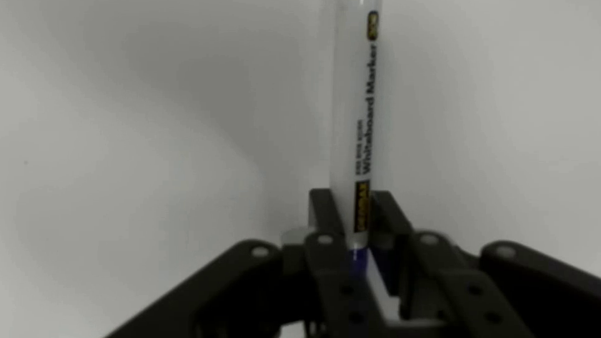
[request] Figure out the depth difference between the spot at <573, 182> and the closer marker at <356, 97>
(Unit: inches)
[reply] 2.0
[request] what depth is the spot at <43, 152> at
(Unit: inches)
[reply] 7.9
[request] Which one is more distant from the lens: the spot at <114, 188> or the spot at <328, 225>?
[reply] spot at <114, 188>
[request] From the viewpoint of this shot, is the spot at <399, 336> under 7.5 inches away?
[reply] yes
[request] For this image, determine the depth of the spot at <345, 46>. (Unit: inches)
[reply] 5.9
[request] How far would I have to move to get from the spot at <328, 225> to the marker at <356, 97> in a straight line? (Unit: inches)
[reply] 1.7
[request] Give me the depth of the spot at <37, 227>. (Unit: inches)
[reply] 8.3
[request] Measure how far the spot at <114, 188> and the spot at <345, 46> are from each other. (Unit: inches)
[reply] 4.9
